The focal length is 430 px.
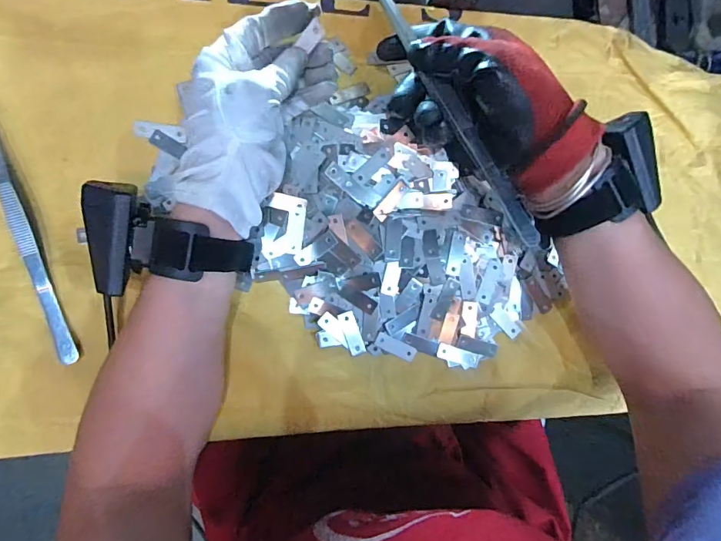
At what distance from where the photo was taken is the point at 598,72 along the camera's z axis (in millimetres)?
393

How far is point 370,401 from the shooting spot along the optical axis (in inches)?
13.35

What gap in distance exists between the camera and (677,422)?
29.3 centimetres

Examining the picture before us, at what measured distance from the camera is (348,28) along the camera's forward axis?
355 mm

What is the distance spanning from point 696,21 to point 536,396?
677 mm

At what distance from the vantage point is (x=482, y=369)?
0.360m

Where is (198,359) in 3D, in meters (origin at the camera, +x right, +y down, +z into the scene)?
(-0.106, 0.058, 0.277)

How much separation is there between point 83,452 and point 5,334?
0.348 ft

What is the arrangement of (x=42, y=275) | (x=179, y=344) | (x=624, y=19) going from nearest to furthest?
(x=179, y=344), (x=42, y=275), (x=624, y=19)

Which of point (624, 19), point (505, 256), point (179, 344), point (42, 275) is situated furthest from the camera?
point (624, 19)

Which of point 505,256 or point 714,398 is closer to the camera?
point 714,398

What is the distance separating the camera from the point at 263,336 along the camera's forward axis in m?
0.329

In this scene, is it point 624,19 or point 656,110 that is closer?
point 656,110

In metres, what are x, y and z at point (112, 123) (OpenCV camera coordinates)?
(-0.187, -0.110, 0.322)

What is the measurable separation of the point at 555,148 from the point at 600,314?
0.126 metres

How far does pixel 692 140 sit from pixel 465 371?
299mm

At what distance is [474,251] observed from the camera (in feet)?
1.162

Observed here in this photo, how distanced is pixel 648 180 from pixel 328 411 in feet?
0.958

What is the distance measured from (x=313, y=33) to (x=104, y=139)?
6.85 inches

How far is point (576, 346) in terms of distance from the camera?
0.374 metres

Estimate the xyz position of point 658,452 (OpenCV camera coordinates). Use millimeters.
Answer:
(206, 126, 301)

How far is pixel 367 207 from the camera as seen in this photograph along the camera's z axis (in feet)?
1.104

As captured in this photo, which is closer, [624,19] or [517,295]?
[517,295]
